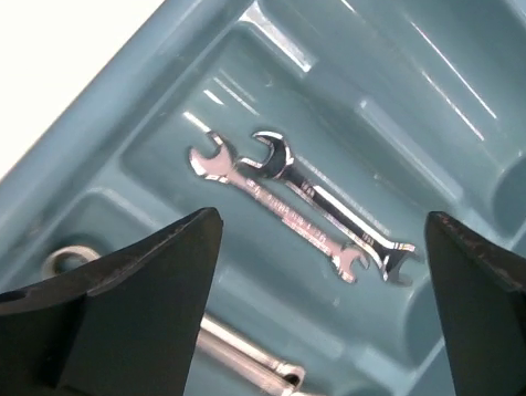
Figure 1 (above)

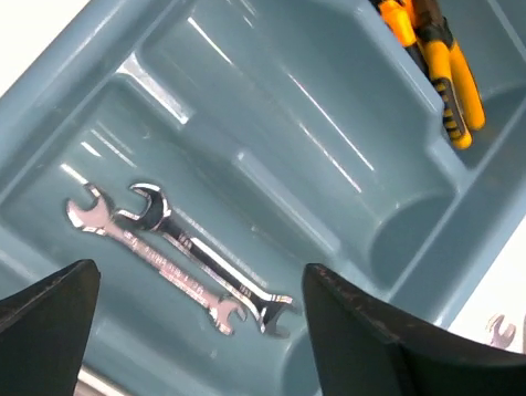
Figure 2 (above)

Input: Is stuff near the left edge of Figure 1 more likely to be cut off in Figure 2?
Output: yes
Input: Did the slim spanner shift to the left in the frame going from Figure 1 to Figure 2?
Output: yes
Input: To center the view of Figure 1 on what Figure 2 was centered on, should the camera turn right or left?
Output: right
